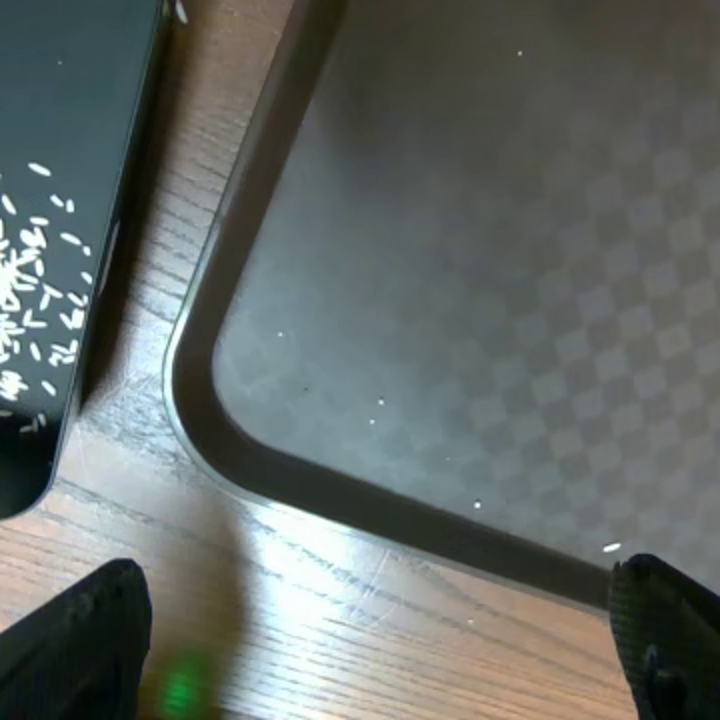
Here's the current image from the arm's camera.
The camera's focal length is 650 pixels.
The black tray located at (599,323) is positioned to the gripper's right.
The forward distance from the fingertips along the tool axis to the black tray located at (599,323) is 0.151m.
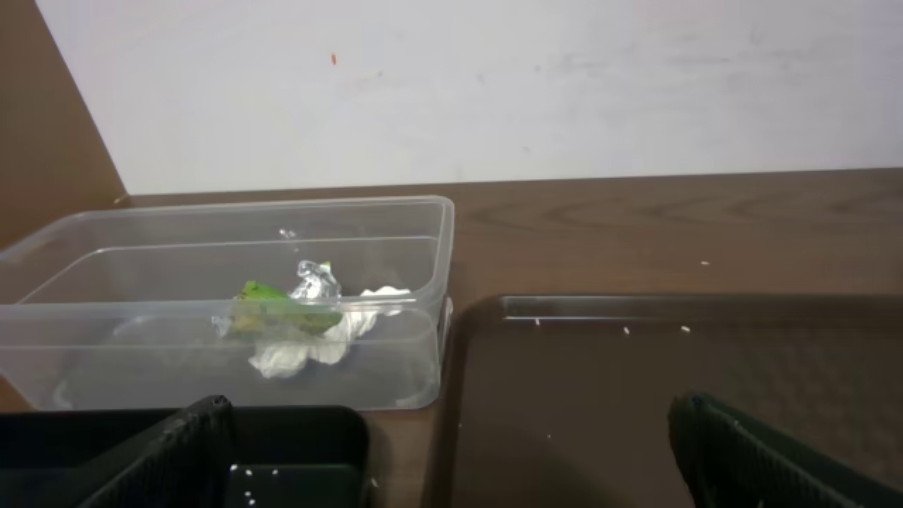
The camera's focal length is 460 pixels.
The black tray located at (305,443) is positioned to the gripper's left.
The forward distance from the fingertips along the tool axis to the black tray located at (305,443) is 0.120m.
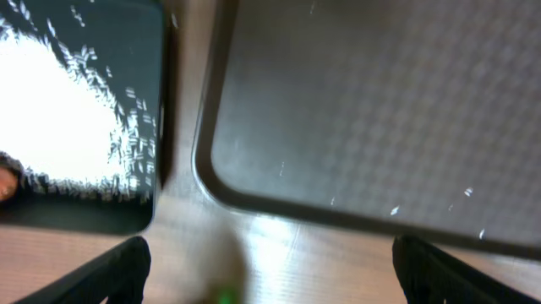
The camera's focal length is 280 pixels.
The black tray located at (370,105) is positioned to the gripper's right.
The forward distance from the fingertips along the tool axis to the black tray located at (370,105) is 0.159m.
